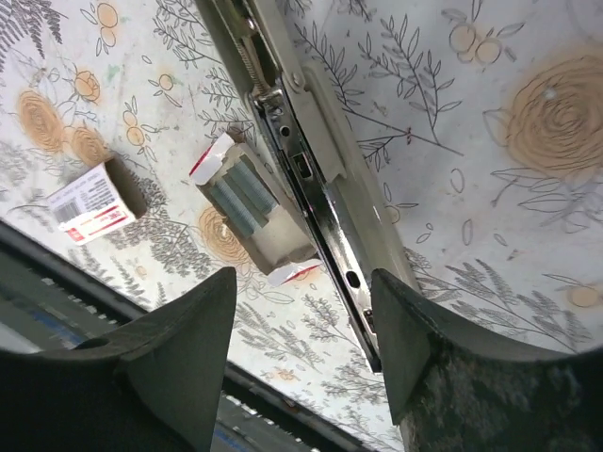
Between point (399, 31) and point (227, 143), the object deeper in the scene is point (227, 143).
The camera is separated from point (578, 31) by 12.0 centimeters.
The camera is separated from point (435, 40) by 13.6 centimeters.
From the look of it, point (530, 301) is 16.7 centimeters from the camera.
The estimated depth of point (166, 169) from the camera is 21.5 centimeters.
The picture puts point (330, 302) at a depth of 21.2 centimeters.
